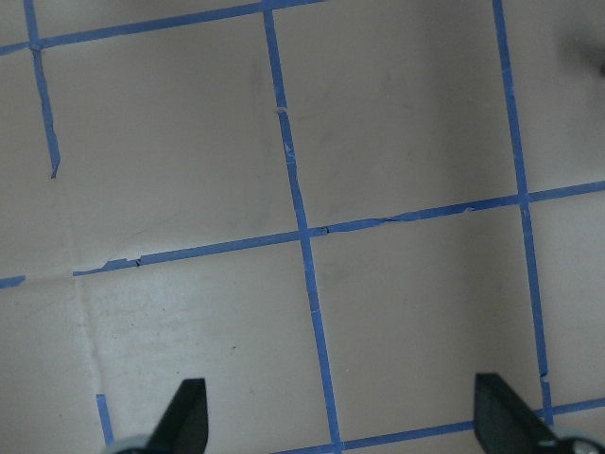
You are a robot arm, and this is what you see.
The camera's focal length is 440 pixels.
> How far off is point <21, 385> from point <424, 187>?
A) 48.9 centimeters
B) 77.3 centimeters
A) 48.9 centimeters
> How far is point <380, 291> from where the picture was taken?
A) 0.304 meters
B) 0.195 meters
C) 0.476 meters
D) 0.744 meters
C) 0.476 meters
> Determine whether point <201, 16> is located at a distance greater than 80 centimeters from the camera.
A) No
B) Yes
A) No
